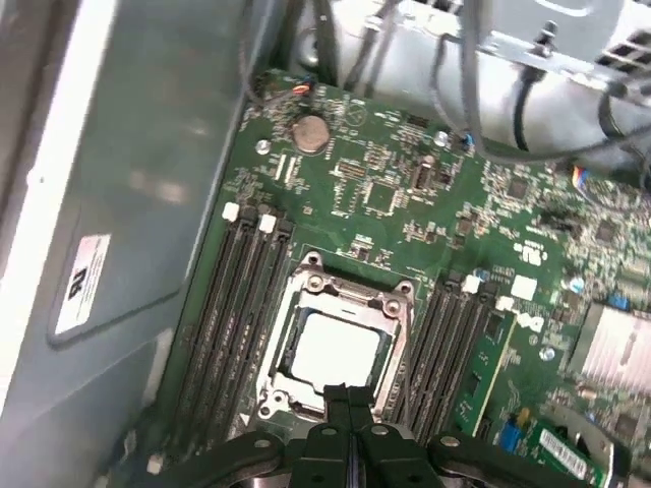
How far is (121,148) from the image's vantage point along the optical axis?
0.400 ft

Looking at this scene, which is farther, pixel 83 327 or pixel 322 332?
pixel 322 332

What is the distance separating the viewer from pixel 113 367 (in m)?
0.177

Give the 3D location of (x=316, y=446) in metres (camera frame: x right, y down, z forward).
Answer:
(-0.002, 0.051, 0.104)

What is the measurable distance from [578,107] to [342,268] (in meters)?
0.178

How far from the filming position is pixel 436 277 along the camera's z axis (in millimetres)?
237

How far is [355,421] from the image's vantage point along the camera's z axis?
12.1cm

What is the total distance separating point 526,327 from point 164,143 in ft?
0.723

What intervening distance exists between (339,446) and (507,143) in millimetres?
213

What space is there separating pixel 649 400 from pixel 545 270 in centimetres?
10.3

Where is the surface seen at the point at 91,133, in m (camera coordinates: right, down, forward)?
(-0.061, -0.030, 0.104)

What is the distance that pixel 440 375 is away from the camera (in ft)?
0.779

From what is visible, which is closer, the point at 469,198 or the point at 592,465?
the point at 592,465

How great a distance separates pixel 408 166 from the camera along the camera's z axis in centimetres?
23.4

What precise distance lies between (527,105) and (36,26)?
9.80 inches

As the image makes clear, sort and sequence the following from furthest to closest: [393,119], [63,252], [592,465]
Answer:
[393,119] > [592,465] > [63,252]

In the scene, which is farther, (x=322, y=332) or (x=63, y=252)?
(x=322, y=332)

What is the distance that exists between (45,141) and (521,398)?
10.40 inches

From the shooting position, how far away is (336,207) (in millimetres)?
235

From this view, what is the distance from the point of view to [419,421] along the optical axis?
0.239 m

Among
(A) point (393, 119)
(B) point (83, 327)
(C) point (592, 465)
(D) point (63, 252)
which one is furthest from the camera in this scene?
(A) point (393, 119)

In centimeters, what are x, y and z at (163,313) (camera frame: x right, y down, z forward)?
(-8.4, 3.4, 20.9)

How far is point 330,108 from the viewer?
9.11 inches
